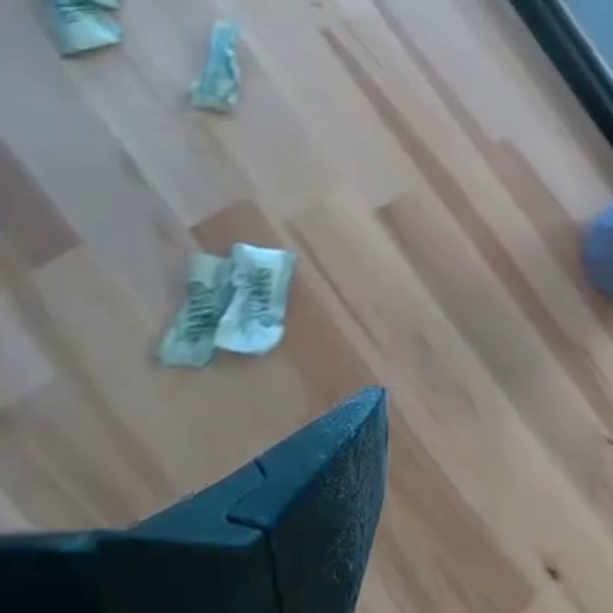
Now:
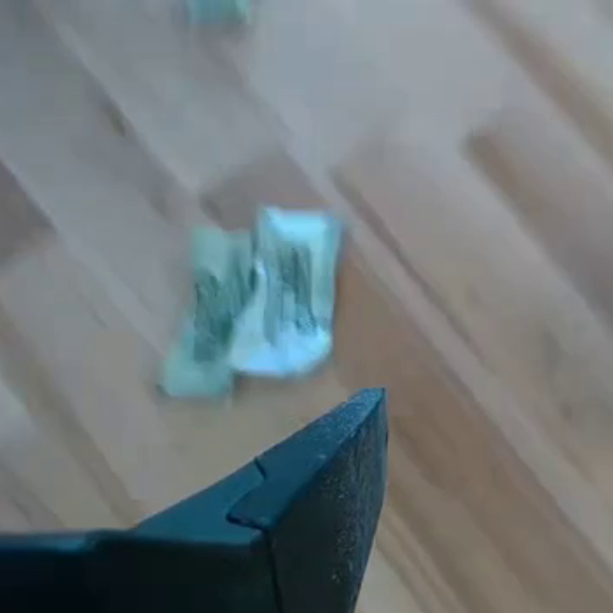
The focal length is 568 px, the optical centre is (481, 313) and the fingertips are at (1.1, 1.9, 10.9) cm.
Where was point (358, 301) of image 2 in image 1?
[301, 308]
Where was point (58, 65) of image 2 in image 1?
[87, 127]
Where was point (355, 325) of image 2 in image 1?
[298, 323]
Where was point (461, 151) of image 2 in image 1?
[373, 216]
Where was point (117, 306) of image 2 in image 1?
[128, 300]
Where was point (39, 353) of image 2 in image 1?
[64, 329]
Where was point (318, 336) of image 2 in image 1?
[275, 328]
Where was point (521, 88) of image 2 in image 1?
[413, 179]
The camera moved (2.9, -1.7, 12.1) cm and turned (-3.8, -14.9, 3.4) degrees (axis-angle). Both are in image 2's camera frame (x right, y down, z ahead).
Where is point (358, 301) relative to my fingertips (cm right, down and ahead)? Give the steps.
Same point in image 1: (301, 308)
Lens distortion: small
With the camera's turn undone = (301, 308) rotated by (3.8, 14.9, -3.4) degrees = (453, 277)
Disparity in x = 453 - 358 = 95 px
Pixels from centre = 453 - 481 = -28 px
Depth = (focal length × move right - pixels from centre × move ahead) / disparity = (568 × 2.9 - (-28) × 12.1) / 95 = (1647.2 - (-338.8)) / 95 = 1986 / 95 = 20.9 cm
Right of the camera = (x - centre x) × depth / focal length = (358 - 481) × 20.9 / 568 = -4.5 cm
Down from the camera = (y - centre y) × depth / focal length = (301 - 313) × 20.9 / 568 = -0.4 cm
From the fingertips = (right, down, depth) - fingertips = (-4.5, -0.4, 20.9) - (1.1, 1.9, 10.9) = (-5.6, -2.3, 10.0) cm
If I closed now, would that point be between the fingertips? no
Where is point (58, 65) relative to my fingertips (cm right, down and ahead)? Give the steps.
Same point in image 1: (87, 127)
Lens distortion: small
With the camera's turn undone = (87, 127) rotated by (3.8, 14.9, -3.4) degrees = (261, 129)
Disparity in x = 261 - 58 = 203 px
Pixels from centre = 261 - 481 = -220 px
Depth = (focal length × move right - pixels from centre × move ahead) / disparity = (568 × 2.9 - (-220) × 12.1) / 203 = (1647.2 - (-2662)) / 203 = 4309.2 / 203 = 21.2 cm
Right of the camera ≈ -16.1 cm
Down from the camera ≈ -9.4 cm
From the fingertips = (right, down, depth) - fingertips = (-16.1, -9.4, 21.2) - (1.1, 1.9, 10.9) = (-17.2, -11.3, 10.3) cm
If I closed now, would that point be between the fingertips? no
